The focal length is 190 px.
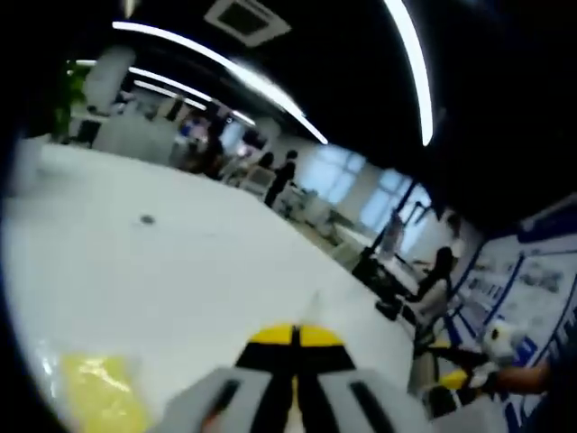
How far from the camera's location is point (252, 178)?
265.3 centimetres

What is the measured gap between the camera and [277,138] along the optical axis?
18.953 ft

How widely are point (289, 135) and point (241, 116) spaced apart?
171.8cm

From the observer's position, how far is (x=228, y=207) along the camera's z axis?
2.242 ft

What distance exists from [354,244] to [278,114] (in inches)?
189.19

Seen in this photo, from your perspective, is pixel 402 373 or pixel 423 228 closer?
pixel 402 373

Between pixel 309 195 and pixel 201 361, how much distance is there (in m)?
3.752

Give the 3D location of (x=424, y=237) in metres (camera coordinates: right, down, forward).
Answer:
(2.815, 0.048, 3.479)

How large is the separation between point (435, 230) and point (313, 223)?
3.018m

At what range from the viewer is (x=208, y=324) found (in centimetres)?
21.7

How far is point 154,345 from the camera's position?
13.8 cm

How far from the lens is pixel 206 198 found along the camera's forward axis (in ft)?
2.144

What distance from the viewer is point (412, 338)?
0.469 m

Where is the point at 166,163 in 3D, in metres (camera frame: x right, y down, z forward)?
(-0.678, -0.375, 0.765)

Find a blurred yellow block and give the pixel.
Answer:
(98,392)

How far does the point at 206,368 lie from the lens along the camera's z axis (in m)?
0.156

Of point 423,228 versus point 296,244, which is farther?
point 423,228

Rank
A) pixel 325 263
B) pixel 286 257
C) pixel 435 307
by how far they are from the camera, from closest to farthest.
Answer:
pixel 286 257
pixel 325 263
pixel 435 307
